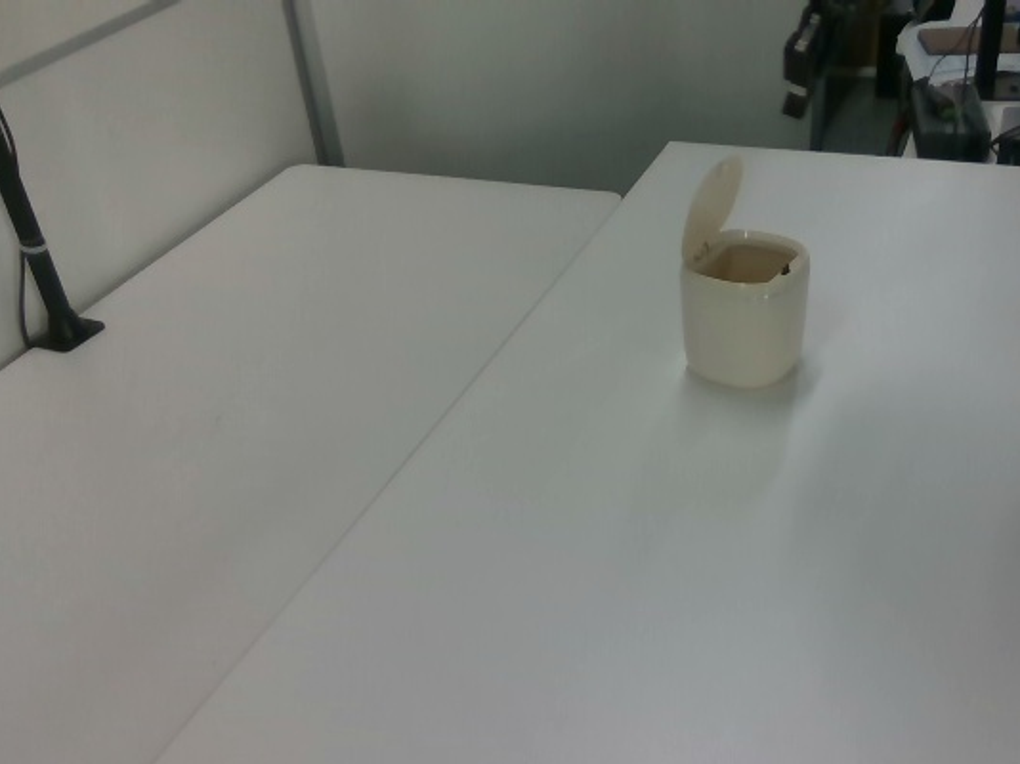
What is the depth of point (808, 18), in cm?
103.9
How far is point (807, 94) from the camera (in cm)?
111.6
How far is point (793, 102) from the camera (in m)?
1.119
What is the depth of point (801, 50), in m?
1.036
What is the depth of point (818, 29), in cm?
103.7
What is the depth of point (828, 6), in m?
1.026
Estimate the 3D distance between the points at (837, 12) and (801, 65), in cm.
6.2
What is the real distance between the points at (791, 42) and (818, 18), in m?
0.032
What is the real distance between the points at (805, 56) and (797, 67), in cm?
2.4
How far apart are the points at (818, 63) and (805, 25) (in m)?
0.049
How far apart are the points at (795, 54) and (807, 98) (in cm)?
8.2
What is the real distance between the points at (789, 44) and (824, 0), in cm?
4.6
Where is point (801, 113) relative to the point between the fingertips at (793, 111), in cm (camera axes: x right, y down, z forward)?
0.6, 0.5, -1.0
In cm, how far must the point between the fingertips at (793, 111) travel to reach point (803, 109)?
1.5
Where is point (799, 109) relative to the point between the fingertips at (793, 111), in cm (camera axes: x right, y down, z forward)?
0.3, 0.3, -1.7
